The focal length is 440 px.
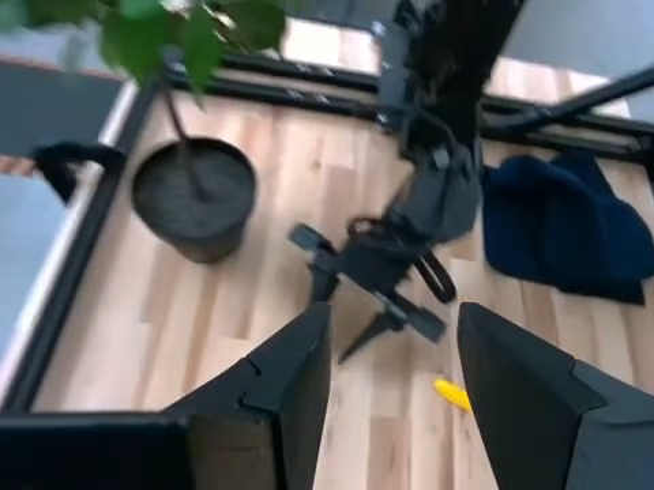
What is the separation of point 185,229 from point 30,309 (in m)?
0.187

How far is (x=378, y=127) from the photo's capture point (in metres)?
0.630

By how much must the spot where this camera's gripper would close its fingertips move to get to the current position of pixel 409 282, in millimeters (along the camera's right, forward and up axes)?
(80, 413, -25)

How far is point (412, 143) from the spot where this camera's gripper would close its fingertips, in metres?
0.324

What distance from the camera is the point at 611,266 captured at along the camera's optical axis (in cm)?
50.5

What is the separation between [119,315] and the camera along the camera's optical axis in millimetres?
478

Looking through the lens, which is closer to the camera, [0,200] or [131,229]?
[131,229]

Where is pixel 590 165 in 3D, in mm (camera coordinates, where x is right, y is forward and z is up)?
(384, 612, 116)

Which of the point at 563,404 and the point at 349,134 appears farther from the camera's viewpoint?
the point at 349,134

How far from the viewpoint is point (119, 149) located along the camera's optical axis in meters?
0.543

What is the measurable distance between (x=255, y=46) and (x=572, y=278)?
46.0 centimetres

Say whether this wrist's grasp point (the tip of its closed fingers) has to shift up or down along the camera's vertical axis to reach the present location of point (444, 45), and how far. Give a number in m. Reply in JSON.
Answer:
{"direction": "up", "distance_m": 0.182}

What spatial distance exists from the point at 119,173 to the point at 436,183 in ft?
1.272

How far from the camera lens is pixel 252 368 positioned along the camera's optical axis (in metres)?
0.071

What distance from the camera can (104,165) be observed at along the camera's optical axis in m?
0.535

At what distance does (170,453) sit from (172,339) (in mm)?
465

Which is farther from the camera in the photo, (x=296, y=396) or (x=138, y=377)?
(x=138, y=377)

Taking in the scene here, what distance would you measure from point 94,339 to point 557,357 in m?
0.485

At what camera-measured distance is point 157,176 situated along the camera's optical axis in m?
0.461

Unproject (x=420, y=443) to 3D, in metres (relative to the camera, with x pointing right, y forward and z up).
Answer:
(0.095, 0.439, -0.202)

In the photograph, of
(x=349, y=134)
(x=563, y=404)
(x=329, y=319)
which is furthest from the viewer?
(x=349, y=134)

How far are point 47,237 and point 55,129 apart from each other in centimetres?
43.0

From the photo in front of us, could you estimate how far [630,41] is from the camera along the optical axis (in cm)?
206.0

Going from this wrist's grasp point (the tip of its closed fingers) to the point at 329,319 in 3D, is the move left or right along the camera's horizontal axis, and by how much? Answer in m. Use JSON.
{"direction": "left", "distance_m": 0.018}

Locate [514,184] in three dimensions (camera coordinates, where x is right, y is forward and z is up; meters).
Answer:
(0.240, 0.546, 0.077)

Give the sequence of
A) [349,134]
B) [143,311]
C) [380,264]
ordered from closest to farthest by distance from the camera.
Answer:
[380,264], [143,311], [349,134]

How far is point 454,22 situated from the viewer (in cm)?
33.2
